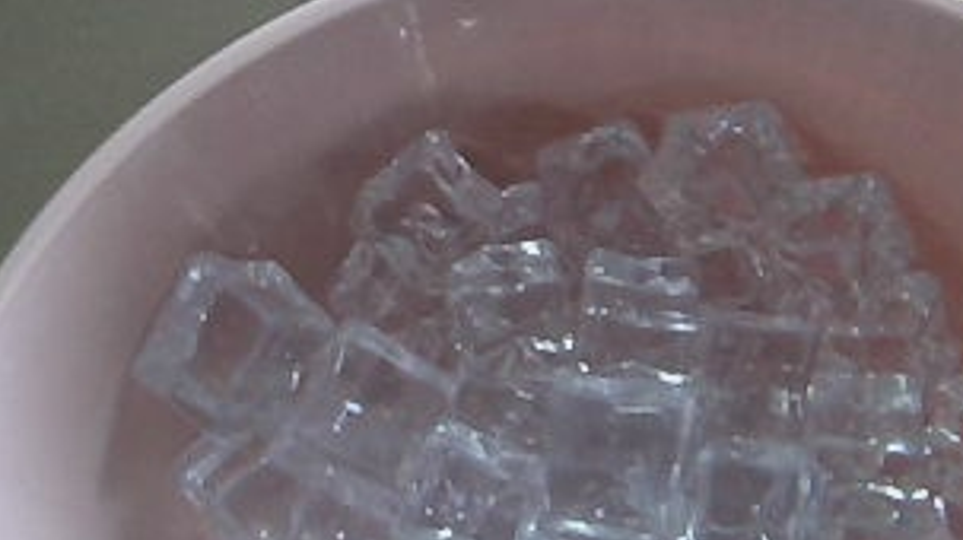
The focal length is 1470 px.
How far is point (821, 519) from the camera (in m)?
0.232
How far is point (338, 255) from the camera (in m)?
0.256
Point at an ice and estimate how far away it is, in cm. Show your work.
Pixel: (239, 328)
Edge pixels: (188, 408), (279, 267)
Apparent span = sqrt((279 - 188)^2 + (408 - 267)^2) = 168 px
Real span: about 2.9 cm
Distance = focal length * real span / apparent span = 1470 * 2.9 / 168 = 25.4 cm
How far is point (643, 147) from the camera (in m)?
0.248
